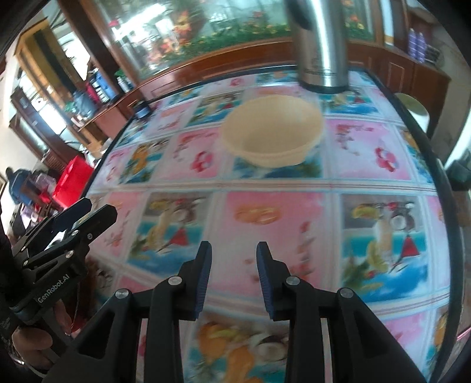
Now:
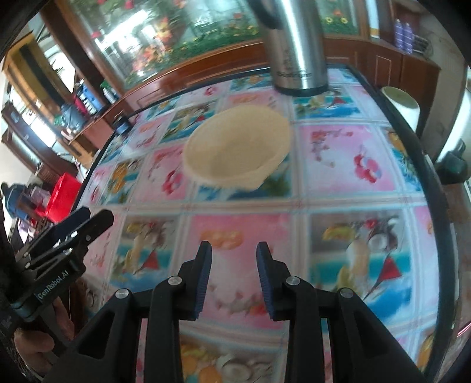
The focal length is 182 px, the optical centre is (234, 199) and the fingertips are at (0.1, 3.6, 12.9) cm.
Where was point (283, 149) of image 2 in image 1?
[315, 136]
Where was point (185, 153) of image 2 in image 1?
[216, 135]
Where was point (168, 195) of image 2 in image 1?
[198, 173]
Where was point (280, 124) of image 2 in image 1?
[313, 113]
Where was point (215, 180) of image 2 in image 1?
[250, 160]
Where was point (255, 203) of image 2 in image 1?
[290, 182]
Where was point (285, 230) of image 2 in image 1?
[319, 207]
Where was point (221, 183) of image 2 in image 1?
[256, 163]
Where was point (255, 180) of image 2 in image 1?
[289, 162]
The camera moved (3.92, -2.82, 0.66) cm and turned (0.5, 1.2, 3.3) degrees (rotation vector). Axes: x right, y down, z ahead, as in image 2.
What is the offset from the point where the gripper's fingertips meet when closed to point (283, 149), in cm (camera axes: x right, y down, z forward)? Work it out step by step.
Same point in image 1: (315, 136)
Lens distortion: too large to triangulate
Depth by eye ≈ 18.3 cm
Right of the camera ≈ 5.2 cm
Down from the camera ≈ -5.3 cm
From the fingertips = (right, down, depth) − fingertips = (5.2, -5.3, 18.3) − (0.1, 3.6, 12.9) = (5.1, -8.9, 5.4) cm
Between the fingers? no
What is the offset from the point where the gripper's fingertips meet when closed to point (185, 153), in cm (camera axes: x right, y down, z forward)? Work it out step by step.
Same point in image 1: (216, 135)
Lens distortion: too large to triangulate
Depth by eye ≈ 23.1 cm
Right of the camera ≈ -6.5 cm
Down from the camera ≈ -6.1 cm
From the fingertips = (right, down, depth) − fingertips = (-6.5, -6.1, 23.1) − (0.1, 3.6, 12.9) = (-6.6, -9.7, 10.2) cm
Between the fingers? no
